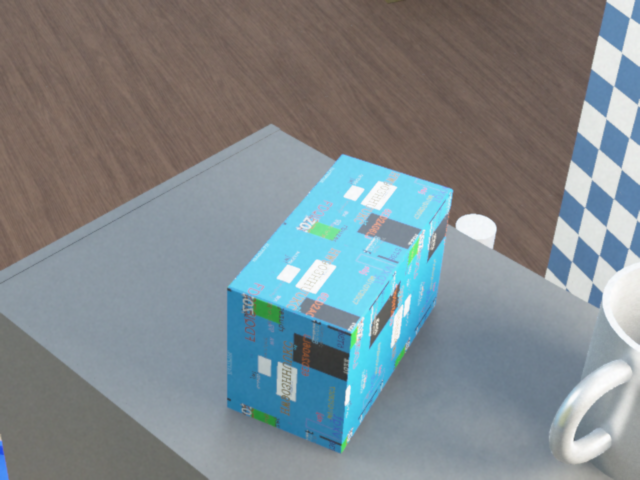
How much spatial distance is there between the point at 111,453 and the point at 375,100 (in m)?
2.073

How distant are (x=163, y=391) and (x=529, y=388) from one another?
17.8cm

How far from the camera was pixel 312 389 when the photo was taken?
52.4cm

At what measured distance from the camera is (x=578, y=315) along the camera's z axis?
62.3cm

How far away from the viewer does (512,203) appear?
2333mm

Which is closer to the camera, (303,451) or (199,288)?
(303,451)

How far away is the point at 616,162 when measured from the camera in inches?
47.42

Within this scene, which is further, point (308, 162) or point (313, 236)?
point (308, 162)

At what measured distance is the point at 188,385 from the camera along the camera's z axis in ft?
1.870

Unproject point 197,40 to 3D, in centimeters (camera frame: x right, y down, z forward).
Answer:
(-28.7, -46.8, 277.2)

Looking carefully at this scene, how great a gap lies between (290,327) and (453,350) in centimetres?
12.2

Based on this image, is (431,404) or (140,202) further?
(140,202)

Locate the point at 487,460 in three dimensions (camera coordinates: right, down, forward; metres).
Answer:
(0.077, 0.101, 0.542)

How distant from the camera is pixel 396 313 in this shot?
1.810 ft

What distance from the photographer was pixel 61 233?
7.189ft

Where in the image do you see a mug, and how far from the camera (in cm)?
[616, 374], 49.4 cm

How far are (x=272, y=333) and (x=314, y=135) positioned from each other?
198.8 centimetres

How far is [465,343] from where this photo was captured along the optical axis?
0.602m
